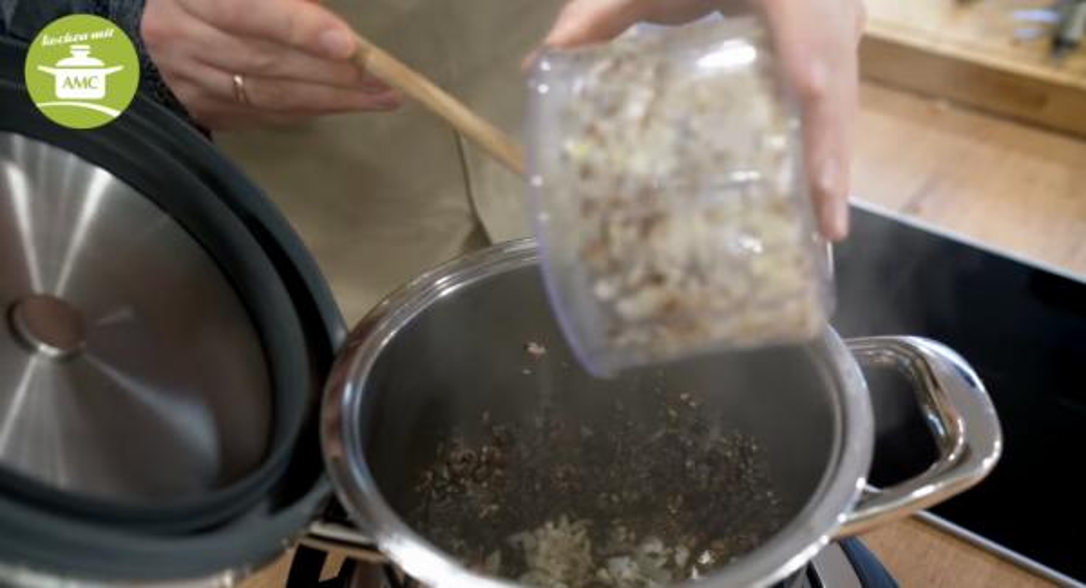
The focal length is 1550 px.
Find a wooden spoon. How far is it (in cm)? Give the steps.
Pixel: (440, 104)
Edges: (355, 35), (523, 163)
Apparent size = √((523 − 355)² + (163 − 35)²) = 211 px
True size ≈ 8.1 cm
Depth = focal length × true size ÷ apparent size = 1550 × 8.1 ÷ 211 = 59.5 cm
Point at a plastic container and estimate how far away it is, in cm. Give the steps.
Pixel: (672, 196)
Edges: (632, 29), (708, 351)
Apparent size = √((708 − 632)² + (351 − 29)²) = 331 px
True size ≈ 11.5 cm
Depth = focal length × true size ÷ apparent size = 1550 × 11.5 ÷ 331 = 53.9 cm
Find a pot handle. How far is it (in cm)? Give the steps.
Pixel: (945, 422)
Edges: (916, 511), (943, 346)
Apparent size = √((943 − 916)² + (511 − 346)²) = 167 px
True size ≈ 6.7 cm
Depth = focal length × true size ÷ apparent size = 1550 × 6.7 ÷ 167 = 62.2 cm
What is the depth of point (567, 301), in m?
0.553
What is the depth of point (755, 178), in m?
0.536
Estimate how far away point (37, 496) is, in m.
0.508
